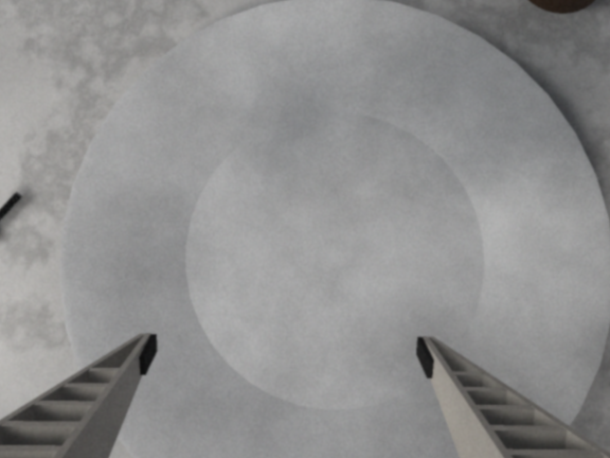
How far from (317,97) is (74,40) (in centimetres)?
12.6

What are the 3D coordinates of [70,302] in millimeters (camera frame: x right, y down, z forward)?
(-100, 32, 239)

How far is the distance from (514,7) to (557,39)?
2.7 cm

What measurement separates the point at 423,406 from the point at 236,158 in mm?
141

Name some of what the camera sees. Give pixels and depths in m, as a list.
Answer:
- plate [333, 243]: 0.261 m

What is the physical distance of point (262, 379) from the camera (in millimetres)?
251

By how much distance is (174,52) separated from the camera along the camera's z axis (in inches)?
10.13

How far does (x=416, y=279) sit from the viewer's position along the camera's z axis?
259 mm

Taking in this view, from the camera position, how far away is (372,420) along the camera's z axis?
247mm

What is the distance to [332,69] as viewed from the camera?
268 mm

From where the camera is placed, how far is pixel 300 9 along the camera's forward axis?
0.263 m

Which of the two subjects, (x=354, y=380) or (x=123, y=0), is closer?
(x=354, y=380)

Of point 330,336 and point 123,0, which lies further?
point 123,0

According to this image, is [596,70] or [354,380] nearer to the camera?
[354,380]

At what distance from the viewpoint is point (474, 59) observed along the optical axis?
10.29 inches

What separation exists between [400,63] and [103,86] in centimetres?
14.6

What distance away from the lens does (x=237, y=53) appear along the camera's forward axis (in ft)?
0.862

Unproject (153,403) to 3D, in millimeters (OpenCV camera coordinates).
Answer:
(-65, 74, 238)
